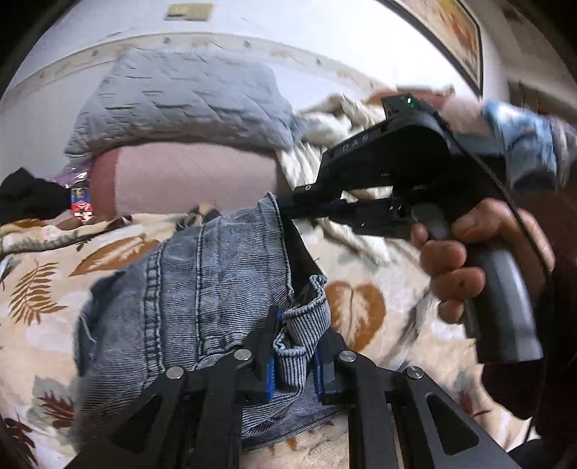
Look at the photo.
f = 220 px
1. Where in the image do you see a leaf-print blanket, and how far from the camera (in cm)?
(108, 252), 28.4 centimetres
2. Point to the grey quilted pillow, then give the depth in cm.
(180, 97), 37.4 centimetres
